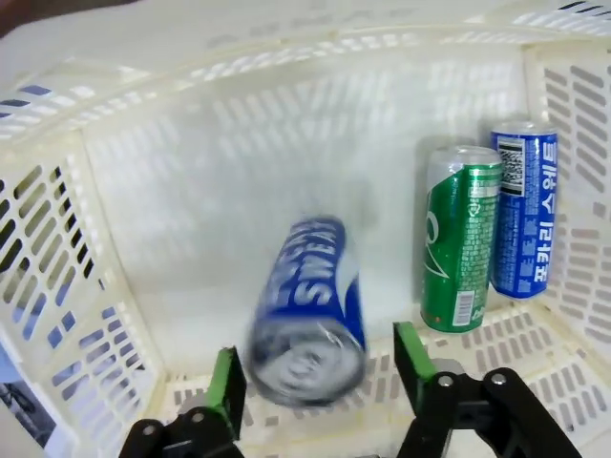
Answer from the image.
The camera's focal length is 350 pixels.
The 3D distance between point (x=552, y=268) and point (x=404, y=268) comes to five inches.
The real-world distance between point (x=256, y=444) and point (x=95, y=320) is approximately six inches.
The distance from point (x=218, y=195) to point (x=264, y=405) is seven inches.
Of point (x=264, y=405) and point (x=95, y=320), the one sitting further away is point (x=264, y=405).
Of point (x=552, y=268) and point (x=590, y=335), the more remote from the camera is point (x=552, y=268).
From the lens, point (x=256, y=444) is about nine inches away.
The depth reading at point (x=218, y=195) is nine inches.
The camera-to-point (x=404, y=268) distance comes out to eleven inches.
